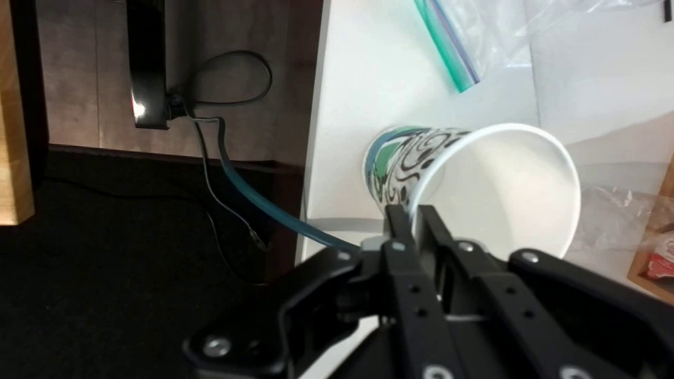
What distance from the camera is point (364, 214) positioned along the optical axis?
0.287 m

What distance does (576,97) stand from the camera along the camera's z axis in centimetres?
29.1

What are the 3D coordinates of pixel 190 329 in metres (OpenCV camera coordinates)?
(-0.466, 0.434, 1.208)

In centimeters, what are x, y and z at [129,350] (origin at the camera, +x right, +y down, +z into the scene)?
(-64.7, 48.9, 118.6)

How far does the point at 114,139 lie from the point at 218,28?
0.406 metres

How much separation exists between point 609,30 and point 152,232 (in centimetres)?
112.5

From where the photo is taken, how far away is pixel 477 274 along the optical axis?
0.348ft

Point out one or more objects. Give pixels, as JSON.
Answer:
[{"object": "cup", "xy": [487, 185]}]

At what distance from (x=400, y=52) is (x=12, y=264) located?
1.253 metres

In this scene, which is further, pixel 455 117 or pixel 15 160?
pixel 15 160

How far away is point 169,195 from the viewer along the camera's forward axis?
108.6 centimetres

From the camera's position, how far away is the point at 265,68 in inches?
41.79

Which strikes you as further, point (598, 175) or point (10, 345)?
point (10, 345)

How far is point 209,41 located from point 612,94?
0.956 m

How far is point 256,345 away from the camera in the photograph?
8.6cm

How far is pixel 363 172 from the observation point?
27.3 cm

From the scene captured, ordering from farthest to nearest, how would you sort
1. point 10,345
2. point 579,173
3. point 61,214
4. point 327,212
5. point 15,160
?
point 10,345
point 61,214
point 15,160
point 579,173
point 327,212

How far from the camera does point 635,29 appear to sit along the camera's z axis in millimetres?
284
